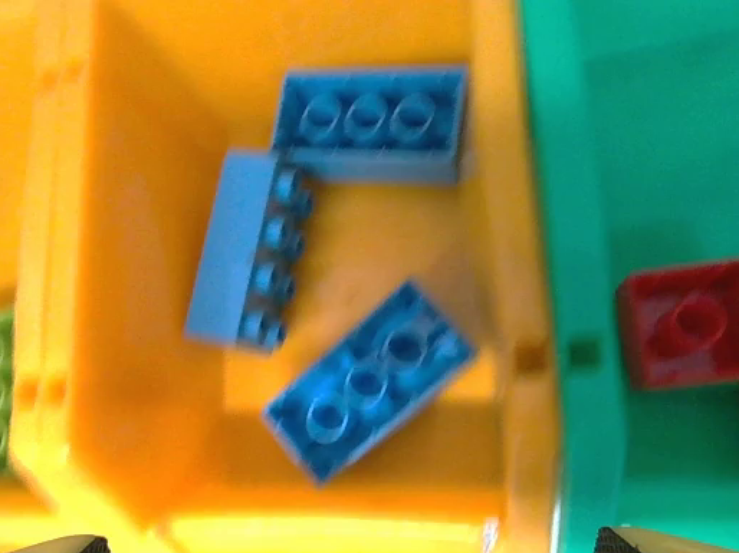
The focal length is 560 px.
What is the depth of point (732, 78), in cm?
17.7
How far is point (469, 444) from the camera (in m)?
0.183
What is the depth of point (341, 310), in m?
0.202
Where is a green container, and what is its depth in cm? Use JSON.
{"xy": [666, 101], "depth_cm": 18.1}
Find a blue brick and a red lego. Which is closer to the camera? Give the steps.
Blue brick: at (381, 374), depth ≈ 17.2 cm
Red lego: at (695, 329), depth ≈ 15.1 cm
Depths: 15.1 < 17.2
Answer: red lego
